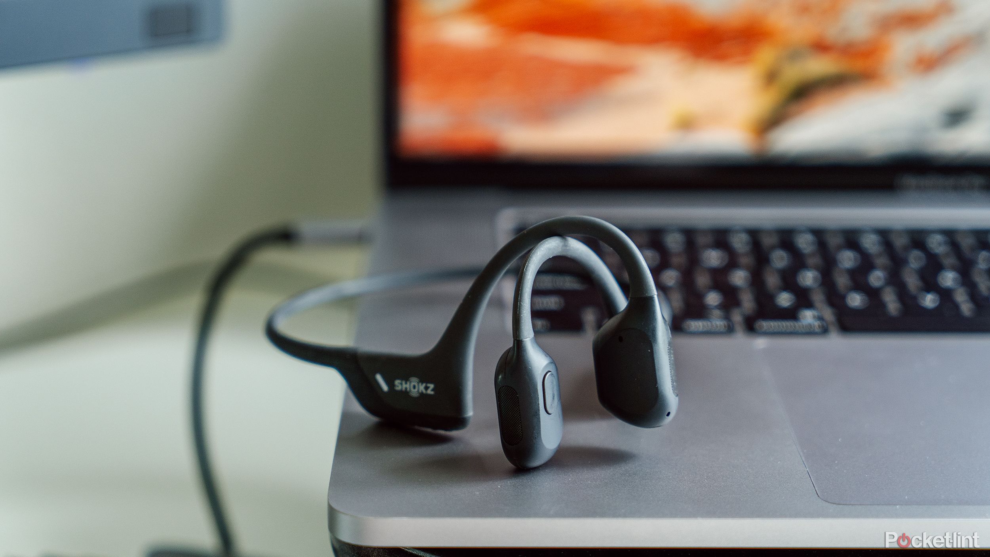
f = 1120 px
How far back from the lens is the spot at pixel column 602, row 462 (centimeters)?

The spot at pixel column 602, row 462 appears at a camera distance of 37.3 cm.

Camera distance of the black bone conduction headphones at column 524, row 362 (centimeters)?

From the lens, the black bone conduction headphones at column 524, row 362 is about 35.5 cm away.

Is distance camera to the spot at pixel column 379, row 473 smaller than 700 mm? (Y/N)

Y

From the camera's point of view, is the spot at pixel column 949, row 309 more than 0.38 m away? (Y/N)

Y

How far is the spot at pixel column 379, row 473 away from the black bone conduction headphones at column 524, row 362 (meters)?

From the spot at pixel column 379, row 473 to the black bone conduction headphones at column 524, row 362 it is 0.061 m.

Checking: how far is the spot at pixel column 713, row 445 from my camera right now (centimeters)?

The distance from the camera to the spot at pixel column 713, row 445 is 38.8 cm.

